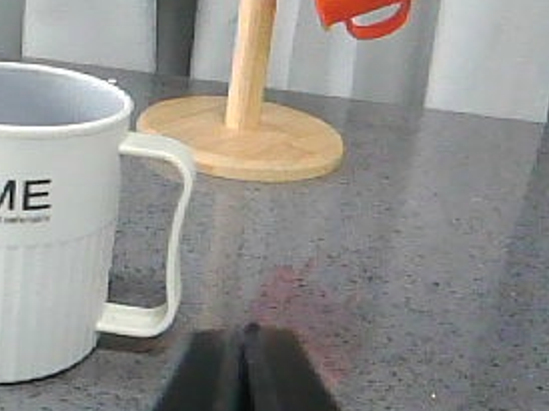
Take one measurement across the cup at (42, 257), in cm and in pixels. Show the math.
Physical size ≈ 11.8 cm
Opposite edges: (39, 65), (45, 376)
Size in pixels = √((45 - 39)² + (376 - 65)²) = 311 px
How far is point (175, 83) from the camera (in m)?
0.744
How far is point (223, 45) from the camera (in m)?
0.762
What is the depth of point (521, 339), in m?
0.427
